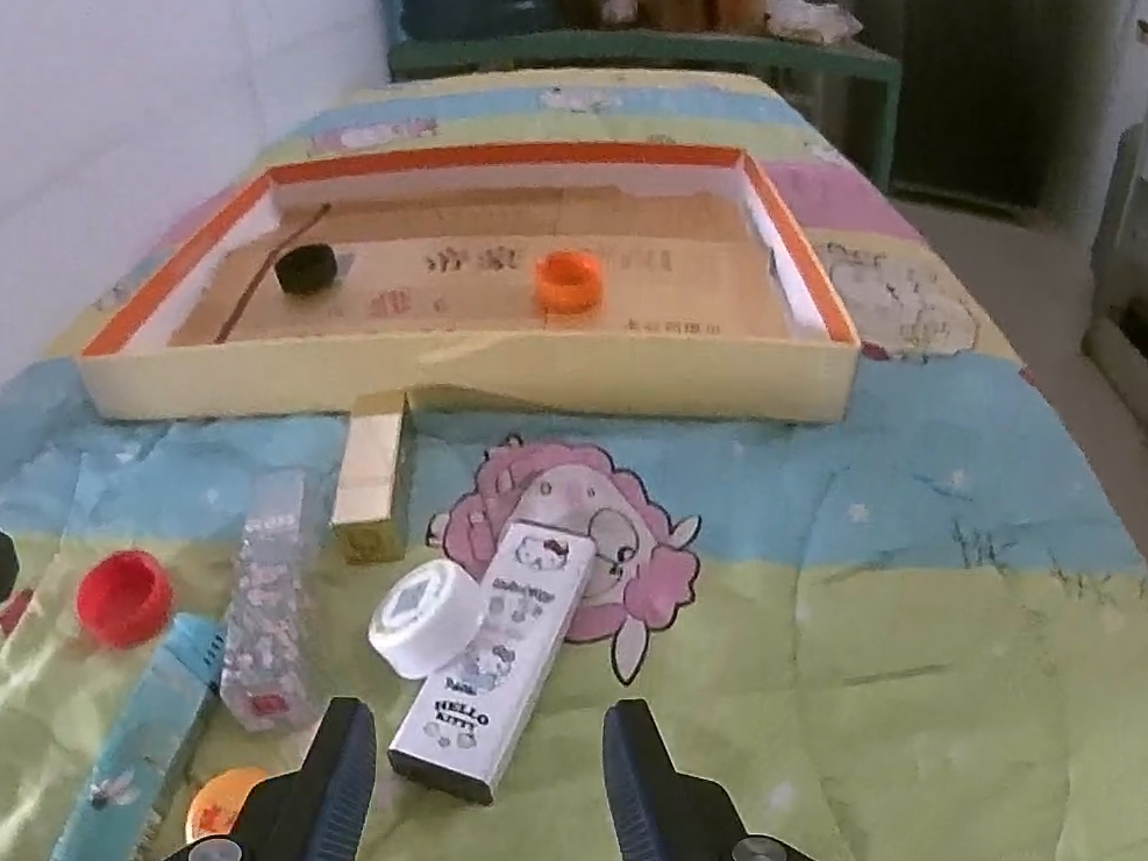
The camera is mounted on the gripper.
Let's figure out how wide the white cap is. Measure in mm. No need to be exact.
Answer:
My estimate is 28 millimetres.
